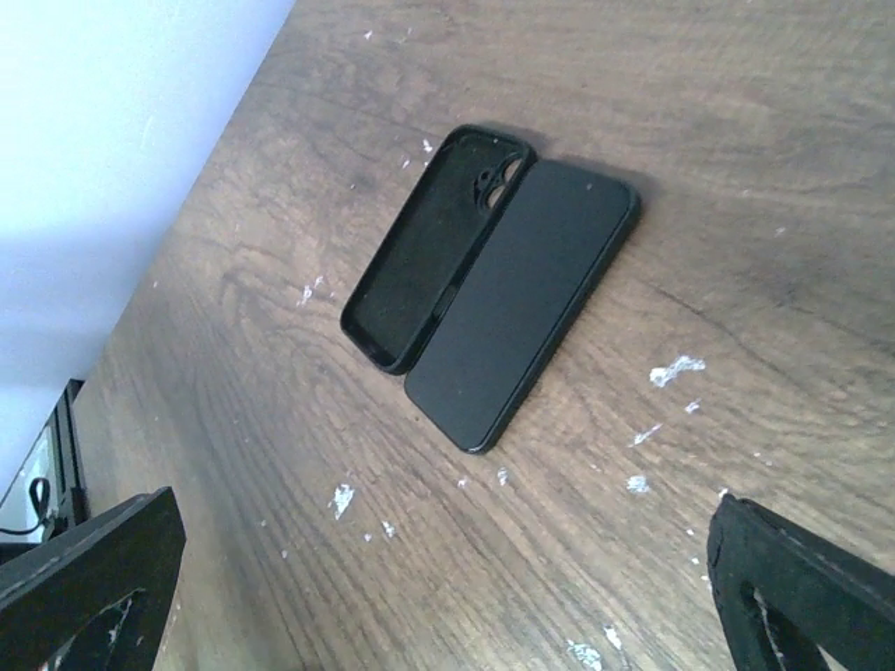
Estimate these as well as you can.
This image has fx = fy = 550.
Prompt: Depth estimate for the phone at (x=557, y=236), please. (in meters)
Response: 0.264 m.

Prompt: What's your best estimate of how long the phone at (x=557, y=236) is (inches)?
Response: 5.7 in.

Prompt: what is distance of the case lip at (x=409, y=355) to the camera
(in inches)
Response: 12.0 in.

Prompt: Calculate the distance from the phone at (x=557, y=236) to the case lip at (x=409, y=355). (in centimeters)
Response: 10.3 cm.

